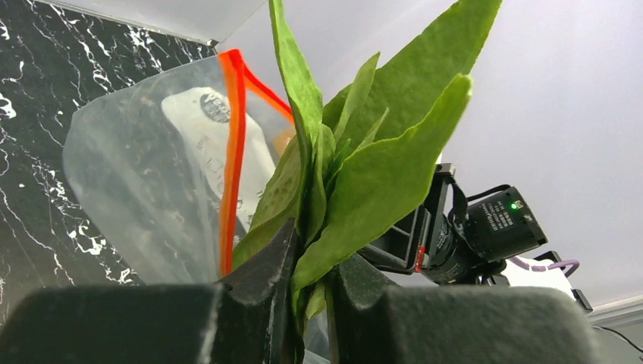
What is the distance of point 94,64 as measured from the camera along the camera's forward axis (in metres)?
0.522

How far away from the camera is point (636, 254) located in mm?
666

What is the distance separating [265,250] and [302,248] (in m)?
0.023

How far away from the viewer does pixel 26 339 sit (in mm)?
31

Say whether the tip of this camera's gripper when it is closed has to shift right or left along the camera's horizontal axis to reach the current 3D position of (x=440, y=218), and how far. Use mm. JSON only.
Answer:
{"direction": "right", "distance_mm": 101}

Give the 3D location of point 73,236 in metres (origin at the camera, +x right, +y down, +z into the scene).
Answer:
(-0.283, 0.060, 0.378)

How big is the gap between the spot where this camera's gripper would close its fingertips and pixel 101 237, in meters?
0.369

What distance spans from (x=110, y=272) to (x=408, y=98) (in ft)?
1.355

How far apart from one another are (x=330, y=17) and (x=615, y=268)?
84.7 cm

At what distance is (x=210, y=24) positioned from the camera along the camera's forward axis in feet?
2.692

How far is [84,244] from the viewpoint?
0.384m

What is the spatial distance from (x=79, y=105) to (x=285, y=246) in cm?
50.6

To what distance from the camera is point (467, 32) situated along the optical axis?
11.4 cm

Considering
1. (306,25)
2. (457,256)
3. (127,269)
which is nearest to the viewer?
(457,256)

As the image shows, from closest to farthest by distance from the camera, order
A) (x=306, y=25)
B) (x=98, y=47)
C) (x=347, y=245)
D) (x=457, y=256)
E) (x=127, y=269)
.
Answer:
1. (x=347, y=245)
2. (x=457, y=256)
3. (x=127, y=269)
4. (x=98, y=47)
5. (x=306, y=25)

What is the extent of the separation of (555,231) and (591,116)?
0.248m

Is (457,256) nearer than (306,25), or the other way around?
(457,256)

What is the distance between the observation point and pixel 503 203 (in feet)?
0.957

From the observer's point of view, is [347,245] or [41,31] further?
[41,31]

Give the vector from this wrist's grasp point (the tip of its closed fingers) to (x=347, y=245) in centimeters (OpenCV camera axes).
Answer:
(1.2, -0.1, -5.0)

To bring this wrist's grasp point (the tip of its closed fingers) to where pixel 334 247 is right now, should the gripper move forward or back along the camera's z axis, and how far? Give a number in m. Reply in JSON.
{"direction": "back", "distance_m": 0.046}

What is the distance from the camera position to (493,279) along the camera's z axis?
13.65 inches

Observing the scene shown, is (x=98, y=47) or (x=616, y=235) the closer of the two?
(x=98, y=47)

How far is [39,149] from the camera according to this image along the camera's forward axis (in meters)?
0.392

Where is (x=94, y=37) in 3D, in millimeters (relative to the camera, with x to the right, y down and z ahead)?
(-376, -251, 549)

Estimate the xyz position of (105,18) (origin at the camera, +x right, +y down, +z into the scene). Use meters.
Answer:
(-0.385, -0.306, 0.594)
